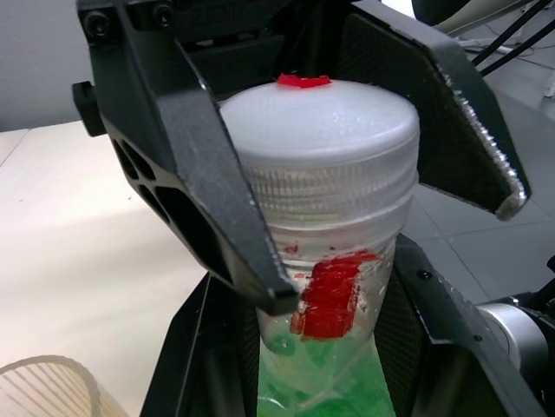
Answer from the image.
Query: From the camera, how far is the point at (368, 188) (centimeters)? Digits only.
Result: 5
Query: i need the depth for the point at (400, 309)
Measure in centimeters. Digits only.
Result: 6
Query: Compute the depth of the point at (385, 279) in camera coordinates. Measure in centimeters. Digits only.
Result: 6
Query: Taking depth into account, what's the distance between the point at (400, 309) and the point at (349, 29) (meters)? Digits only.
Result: 0.06
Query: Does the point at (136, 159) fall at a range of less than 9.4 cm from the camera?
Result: yes
